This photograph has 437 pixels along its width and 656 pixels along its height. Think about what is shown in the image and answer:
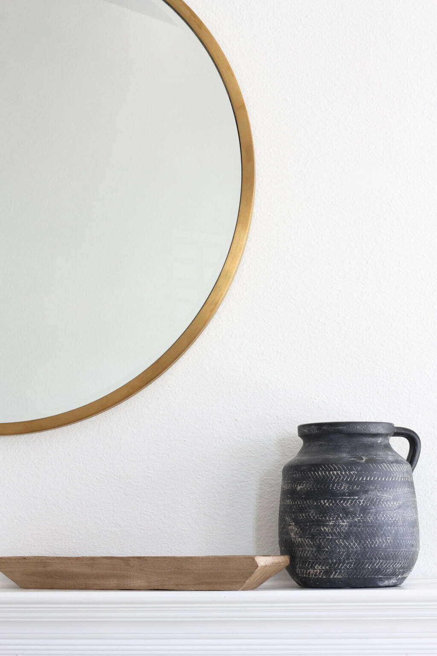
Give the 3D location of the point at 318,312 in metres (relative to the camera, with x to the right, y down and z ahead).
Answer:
(0.18, -0.03, 1.10)

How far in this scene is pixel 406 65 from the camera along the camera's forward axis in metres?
1.17

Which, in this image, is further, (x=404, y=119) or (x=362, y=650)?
(x=404, y=119)

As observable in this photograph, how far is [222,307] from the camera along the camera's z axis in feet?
3.64

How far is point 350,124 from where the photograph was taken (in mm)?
1158

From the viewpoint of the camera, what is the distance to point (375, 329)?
1.10 m

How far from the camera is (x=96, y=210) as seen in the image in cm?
113

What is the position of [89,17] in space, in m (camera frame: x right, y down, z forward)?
(-0.25, -0.60, 1.17)

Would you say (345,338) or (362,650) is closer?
(362,650)

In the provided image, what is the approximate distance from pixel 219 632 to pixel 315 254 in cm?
65

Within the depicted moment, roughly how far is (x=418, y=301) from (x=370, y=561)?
48 cm

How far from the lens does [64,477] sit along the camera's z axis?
1064 mm

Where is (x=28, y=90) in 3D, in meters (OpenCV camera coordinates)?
(-0.37, -0.46, 1.16)

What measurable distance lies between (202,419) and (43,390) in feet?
0.95

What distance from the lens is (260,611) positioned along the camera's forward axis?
0.80m

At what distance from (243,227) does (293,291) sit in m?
0.15

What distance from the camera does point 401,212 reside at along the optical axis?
1134mm

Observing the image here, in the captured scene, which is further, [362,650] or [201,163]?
[201,163]

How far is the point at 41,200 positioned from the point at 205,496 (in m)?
0.62

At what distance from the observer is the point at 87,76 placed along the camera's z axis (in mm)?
1162

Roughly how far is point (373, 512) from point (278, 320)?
385 millimetres
